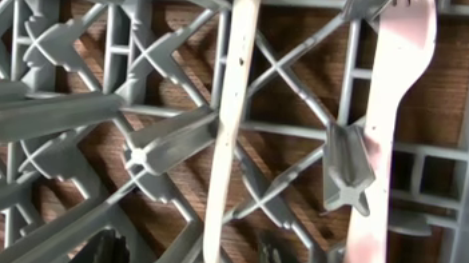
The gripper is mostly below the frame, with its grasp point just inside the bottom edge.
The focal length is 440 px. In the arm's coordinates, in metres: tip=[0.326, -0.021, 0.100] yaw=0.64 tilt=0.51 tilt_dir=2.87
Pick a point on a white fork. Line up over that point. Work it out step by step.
White fork: at (390, 87)
Where the gripper would land: (253, 174)
Gap right in the image ≈ 0.048 m
Gap up in the image ≈ 0.036 m
Image right, in the arm's axes = (cos(yaw), sin(yaw)) = (cos(0.64), sin(0.64)) = (0.802, 0.597)
Image up, in the arm's axes = (-sin(yaw), cos(yaw)) = (-0.597, 0.802)
Move = gap right × image right + gap up × image up = 0.048 × (0.802, 0.597) + 0.036 × (-0.597, 0.802) = (0.017, 0.058) m
Goal = tip + move = (0.326, -0.021) + (0.017, 0.058) = (0.343, 0.037) m
Distance to move = √(0.017² + 0.058²) = 0.060 m
Lined up before the move (within 0.02 m)? 0.060 ≥ 0.02, so no
